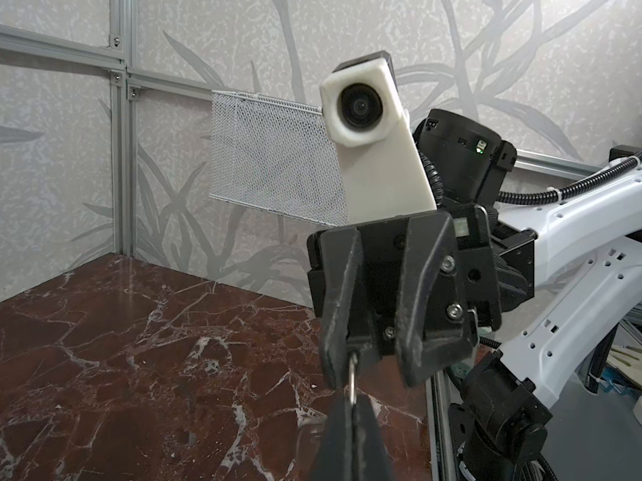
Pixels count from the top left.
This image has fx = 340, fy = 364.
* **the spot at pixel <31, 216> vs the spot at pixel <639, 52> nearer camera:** spot at pixel <639, 52>
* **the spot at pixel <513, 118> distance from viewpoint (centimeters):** 57.7
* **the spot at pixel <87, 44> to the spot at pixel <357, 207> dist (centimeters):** 68.6
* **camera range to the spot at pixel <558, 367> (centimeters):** 35.0
